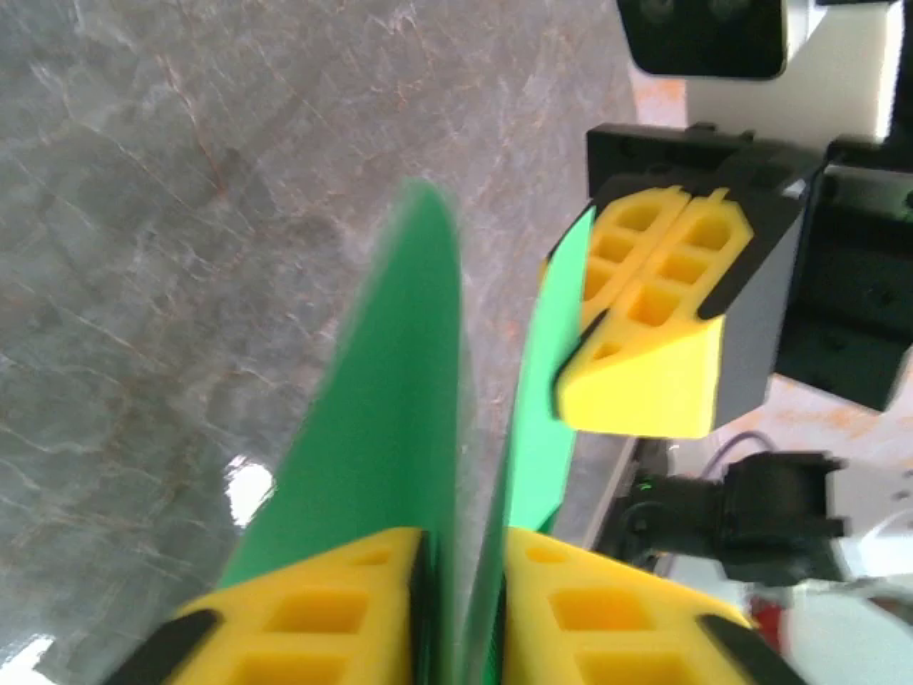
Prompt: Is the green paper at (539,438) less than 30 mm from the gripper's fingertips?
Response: No

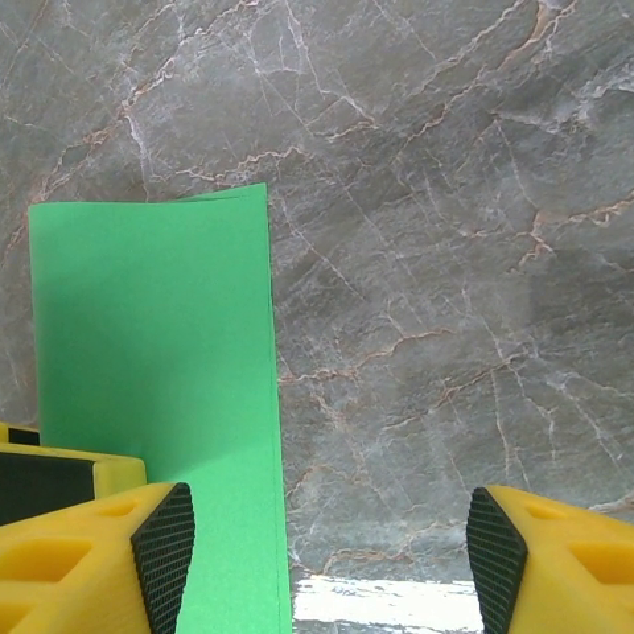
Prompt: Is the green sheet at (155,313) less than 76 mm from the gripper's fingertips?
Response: No

